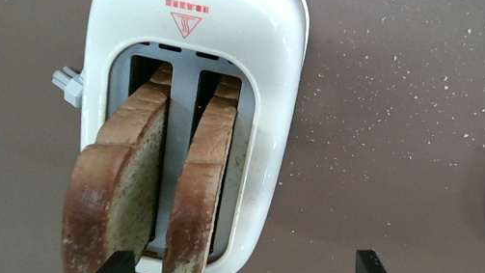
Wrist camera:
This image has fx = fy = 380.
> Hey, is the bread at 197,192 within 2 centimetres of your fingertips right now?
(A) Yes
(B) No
B
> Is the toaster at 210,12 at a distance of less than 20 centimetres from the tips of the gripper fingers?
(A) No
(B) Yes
B
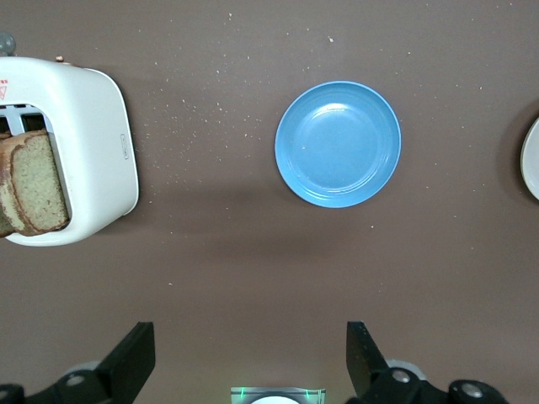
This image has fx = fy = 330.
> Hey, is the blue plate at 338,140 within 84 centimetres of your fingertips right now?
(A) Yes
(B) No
A
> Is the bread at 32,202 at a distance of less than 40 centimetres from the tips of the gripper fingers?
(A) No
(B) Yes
B
